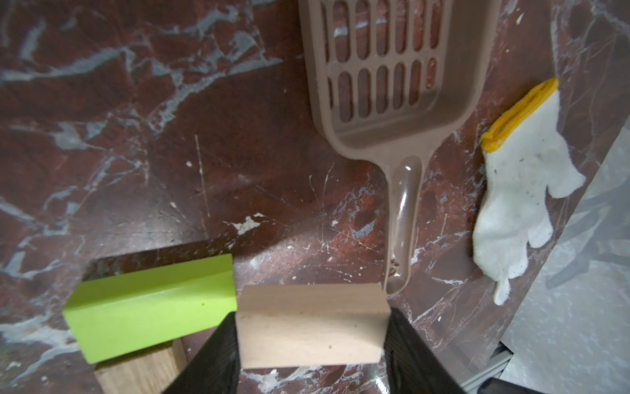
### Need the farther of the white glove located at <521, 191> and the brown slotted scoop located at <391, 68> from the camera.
white glove

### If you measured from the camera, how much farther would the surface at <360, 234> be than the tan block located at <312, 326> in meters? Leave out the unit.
0.063

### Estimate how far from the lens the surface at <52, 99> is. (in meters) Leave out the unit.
0.071

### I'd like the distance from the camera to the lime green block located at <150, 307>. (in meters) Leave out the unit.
0.093

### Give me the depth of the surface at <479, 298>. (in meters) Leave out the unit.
0.267

